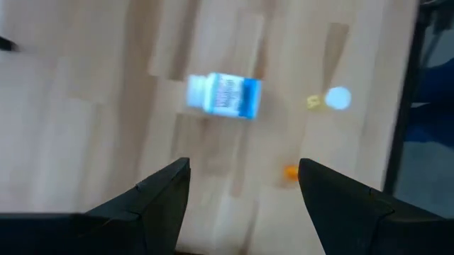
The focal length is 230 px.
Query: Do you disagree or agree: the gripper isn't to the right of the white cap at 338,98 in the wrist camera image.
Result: Agree.
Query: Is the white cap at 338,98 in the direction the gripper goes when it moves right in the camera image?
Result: Yes.
